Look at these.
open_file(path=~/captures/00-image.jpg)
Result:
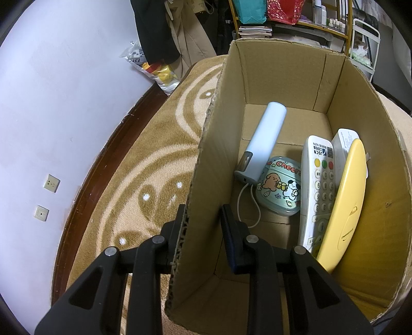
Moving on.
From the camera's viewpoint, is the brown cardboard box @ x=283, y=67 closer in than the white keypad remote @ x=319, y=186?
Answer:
Nope
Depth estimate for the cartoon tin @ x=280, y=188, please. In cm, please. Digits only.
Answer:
13.7
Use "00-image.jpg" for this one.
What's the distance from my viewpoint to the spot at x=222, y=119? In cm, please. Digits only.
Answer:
10.8
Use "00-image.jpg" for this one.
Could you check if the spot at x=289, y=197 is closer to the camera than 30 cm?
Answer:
Yep
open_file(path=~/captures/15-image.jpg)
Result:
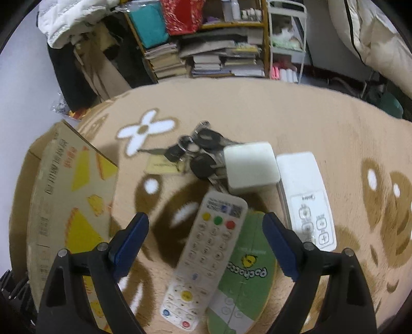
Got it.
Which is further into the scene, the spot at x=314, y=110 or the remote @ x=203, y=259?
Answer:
spot at x=314, y=110
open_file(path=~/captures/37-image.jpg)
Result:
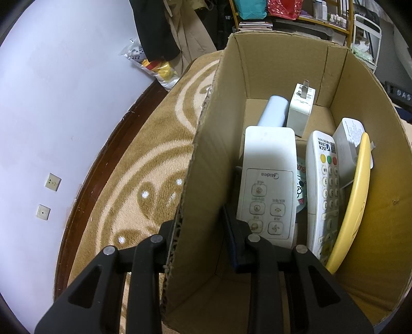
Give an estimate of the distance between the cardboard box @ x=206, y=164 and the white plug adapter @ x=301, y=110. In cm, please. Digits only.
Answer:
12.1
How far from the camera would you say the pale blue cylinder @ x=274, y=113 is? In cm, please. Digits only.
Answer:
15.9
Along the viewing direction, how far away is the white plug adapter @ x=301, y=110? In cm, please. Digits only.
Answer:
13.2
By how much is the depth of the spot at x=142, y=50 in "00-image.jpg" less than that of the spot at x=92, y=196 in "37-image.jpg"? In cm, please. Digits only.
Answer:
17.1
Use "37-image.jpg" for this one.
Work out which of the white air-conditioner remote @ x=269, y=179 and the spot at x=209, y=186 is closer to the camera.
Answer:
spot at x=209, y=186
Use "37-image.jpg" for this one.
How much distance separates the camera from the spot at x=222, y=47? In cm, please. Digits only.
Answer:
79.2
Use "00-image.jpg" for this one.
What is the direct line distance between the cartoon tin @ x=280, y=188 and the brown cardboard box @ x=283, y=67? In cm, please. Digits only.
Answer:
14.5
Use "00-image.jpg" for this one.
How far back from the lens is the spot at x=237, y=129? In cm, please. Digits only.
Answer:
16.6
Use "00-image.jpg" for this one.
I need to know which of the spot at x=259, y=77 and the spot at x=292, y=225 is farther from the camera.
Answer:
spot at x=259, y=77
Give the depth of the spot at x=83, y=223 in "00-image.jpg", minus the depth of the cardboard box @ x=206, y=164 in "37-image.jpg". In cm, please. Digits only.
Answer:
69.8
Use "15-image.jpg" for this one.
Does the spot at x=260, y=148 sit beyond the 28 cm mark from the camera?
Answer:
Nope
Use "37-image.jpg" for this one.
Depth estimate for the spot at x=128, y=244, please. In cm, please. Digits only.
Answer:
18.5
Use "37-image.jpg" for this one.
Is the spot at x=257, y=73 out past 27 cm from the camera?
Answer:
Nope
